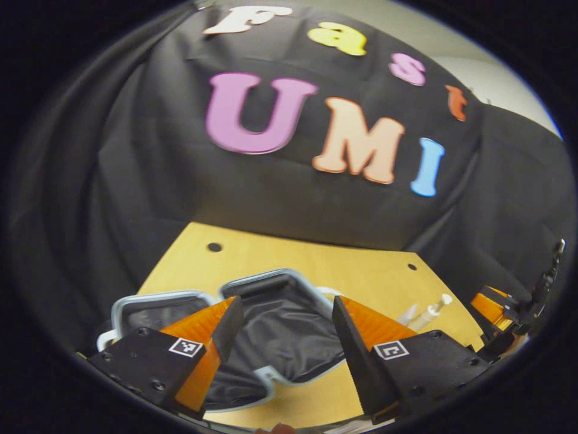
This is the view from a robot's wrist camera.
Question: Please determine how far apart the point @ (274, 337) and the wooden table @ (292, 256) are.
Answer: 35.4 centimetres

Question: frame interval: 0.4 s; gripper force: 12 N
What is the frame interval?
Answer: The frame interval is 0.4 s.

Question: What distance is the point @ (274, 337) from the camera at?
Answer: 32.7 centimetres

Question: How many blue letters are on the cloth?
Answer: Just one

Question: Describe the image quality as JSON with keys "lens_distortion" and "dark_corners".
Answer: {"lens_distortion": "strong fisheye", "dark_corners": true}

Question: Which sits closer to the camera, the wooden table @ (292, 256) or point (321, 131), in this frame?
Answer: point (321, 131)

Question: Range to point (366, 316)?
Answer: 10.4 centimetres

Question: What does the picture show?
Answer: A fisheye view of a gripper with black and orange fingers over a light wooden table holding a grey-rimmed, black-lined object, with colourful letters on black cloth behind.

